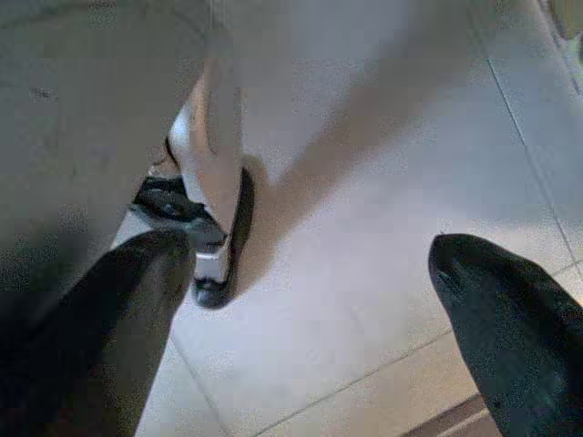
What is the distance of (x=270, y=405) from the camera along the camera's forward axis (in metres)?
0.552

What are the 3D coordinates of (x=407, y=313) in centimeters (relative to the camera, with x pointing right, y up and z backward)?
(17.1, -14.5, -54.0)

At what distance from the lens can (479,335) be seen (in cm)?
8.0

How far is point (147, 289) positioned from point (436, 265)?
0.231 ft

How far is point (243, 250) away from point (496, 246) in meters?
0.470

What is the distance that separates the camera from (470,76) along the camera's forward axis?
51.5cm

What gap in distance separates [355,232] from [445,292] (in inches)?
17.39

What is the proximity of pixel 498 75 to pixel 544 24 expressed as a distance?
0.086m

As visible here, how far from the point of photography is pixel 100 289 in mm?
67

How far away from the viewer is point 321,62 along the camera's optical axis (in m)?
0.499

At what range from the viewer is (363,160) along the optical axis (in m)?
0.521

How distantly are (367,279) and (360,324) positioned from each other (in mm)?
67

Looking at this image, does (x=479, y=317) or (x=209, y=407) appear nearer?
(x=479, y=317)

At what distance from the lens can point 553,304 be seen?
0.064m

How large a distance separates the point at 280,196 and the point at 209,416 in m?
0.345

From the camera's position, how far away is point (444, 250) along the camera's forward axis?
92 millimetres

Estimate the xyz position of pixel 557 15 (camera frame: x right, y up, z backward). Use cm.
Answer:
(36.3, 27.3, -50.3)

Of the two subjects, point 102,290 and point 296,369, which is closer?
point 102,290

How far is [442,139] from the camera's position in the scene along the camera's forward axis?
522mm

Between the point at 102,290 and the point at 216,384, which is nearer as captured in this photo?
the point at 102,290

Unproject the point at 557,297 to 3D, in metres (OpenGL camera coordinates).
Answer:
(0.048, -0.015, -0.066)
